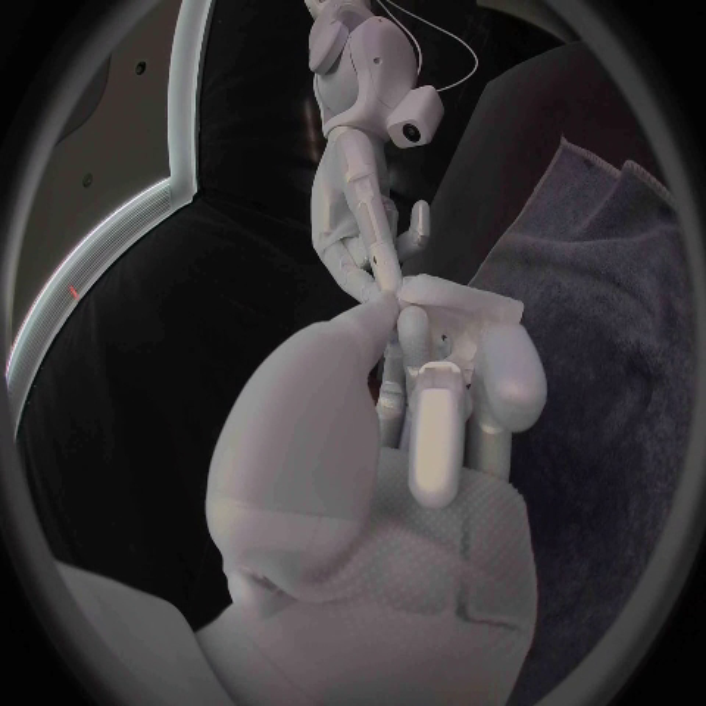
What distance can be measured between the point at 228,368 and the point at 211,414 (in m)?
0.165

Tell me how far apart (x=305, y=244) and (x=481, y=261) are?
1147 mm

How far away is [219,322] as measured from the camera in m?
0.769

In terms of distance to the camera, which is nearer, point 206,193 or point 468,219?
point 468,219

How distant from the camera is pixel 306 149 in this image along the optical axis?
76.1 centimetres

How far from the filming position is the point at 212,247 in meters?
0.919

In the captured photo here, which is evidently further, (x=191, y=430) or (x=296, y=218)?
(x=296, y=218)

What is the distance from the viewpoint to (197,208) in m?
0.997

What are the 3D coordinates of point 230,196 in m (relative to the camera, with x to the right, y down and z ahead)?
(-0.835, -0.839, 1.025)

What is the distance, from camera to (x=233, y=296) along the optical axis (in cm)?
85.4

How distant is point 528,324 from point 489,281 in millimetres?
66

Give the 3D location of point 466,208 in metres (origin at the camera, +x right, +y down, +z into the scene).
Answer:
(0.164, -0.171, 0.238)

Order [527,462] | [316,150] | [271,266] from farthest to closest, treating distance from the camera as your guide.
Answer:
[271,266], [316,150], [527,462]

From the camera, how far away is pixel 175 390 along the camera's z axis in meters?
0.571

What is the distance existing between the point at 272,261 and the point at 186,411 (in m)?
0.774

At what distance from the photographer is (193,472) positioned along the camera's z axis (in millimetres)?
500

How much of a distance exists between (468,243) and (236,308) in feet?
3.073

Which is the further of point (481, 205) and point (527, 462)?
point (481, 205)

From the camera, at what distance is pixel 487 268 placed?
162 millimetres

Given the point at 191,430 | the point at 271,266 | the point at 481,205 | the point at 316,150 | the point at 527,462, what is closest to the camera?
the point at 527,462

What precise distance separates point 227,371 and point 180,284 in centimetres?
49.2

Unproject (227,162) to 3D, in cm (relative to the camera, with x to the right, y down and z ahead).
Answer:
(-78.7, -93.9, 86.4)

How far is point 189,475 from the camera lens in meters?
0.488
